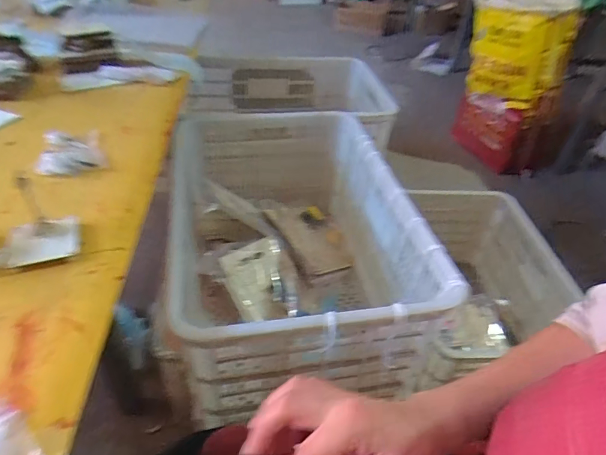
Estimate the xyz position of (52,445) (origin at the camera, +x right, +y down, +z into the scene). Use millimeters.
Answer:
(-202, 175, 338)

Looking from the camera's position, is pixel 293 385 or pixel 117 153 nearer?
pixel 293 385

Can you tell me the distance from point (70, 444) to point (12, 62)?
745 mm

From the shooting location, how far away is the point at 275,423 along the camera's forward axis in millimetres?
340

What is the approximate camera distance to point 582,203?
166.4 centimetres

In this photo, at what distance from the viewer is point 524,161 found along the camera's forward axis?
1.961 meters

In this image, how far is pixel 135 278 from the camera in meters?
1.566

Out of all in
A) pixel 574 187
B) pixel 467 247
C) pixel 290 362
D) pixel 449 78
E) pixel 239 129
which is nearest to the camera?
pixel 290 362

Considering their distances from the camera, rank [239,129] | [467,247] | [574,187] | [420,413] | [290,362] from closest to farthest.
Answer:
[420,413]
[290,362]
[239,129]
[467,247]
[574,187]

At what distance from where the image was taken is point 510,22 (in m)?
1.588

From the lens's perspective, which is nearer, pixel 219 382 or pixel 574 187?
pixel 219 382

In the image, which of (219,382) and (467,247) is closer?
(219,382)

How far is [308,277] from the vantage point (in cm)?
95.5

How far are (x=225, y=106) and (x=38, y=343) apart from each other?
1143mm

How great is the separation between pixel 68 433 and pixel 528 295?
120.6cm

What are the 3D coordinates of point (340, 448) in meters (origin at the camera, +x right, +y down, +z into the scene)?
(0.029, 0.168, 0.320)

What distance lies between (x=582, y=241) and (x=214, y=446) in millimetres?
1786

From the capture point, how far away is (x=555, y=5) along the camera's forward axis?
5.035 feet

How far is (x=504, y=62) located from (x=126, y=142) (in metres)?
1.547

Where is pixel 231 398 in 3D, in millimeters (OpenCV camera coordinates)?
(-110, 263, 645)

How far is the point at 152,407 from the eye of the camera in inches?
42.82

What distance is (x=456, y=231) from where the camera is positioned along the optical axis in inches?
56.71

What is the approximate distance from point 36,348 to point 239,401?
33.7 centimetres
